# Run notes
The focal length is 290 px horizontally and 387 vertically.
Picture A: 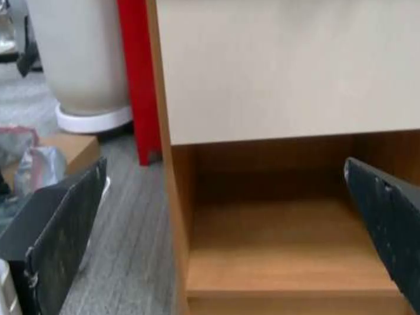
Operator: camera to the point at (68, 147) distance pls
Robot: 0.97 m
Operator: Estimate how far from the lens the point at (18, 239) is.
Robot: 0.08 m
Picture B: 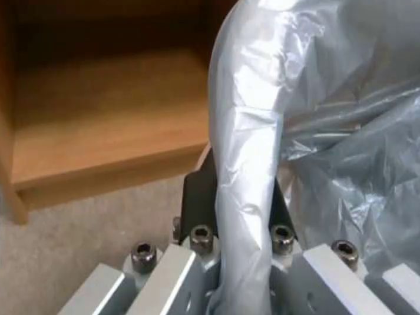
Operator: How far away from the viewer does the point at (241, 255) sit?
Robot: 0.09 m
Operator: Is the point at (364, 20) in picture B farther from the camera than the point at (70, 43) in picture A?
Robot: No
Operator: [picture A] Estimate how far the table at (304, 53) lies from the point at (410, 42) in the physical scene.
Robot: 0.11 m
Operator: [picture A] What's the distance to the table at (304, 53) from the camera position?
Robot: 0.33 m
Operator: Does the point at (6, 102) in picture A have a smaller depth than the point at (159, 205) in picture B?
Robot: No
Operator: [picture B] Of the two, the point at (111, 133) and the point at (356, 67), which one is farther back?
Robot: The point at (111, 133)
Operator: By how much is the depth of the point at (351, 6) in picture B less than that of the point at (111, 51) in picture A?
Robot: 0.84 m
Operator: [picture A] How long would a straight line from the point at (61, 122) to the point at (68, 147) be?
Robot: 0.12 m
